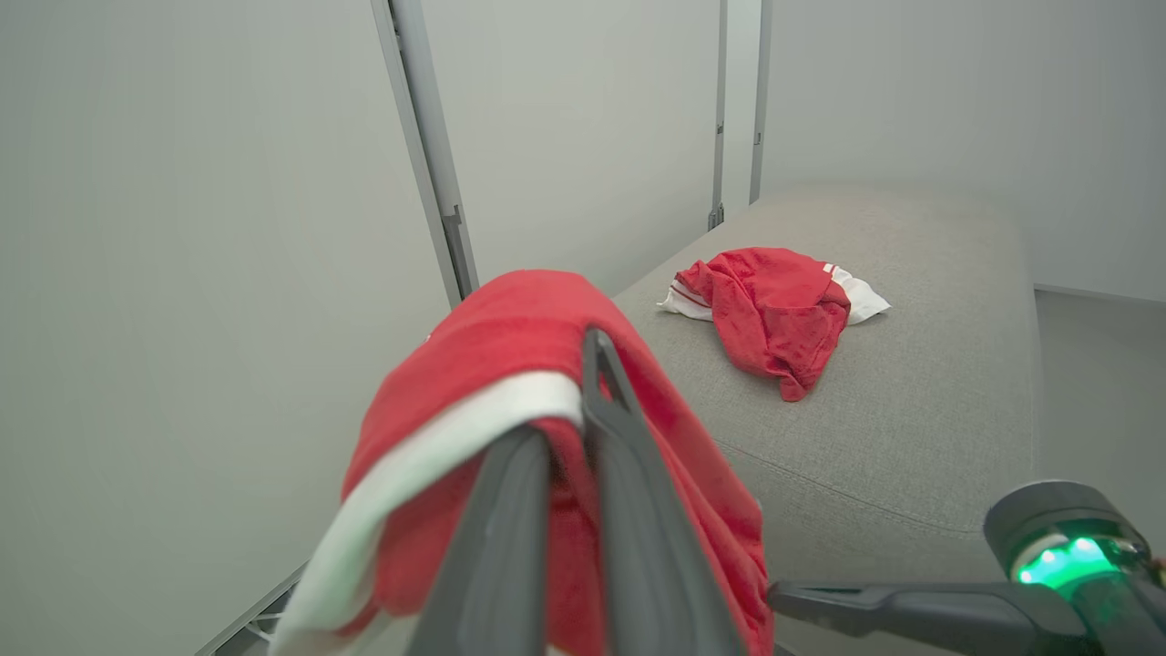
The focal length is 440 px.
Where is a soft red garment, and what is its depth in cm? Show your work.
Location: (771, 292)
Opposite edges: (724, 346), (831, 275)
Size in the image = √((831 - 724)² + (346 - 275)²) = 128 px
Real size ≈ 13.4 cm
Distance = focal length × real size / size in the image = 440 × 13.4 / 128 = 46.1 cm
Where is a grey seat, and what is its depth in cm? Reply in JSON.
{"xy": [876, 463], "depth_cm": 38.1}
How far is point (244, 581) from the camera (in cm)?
59.3
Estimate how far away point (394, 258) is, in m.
0.685
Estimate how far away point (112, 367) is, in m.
0.442
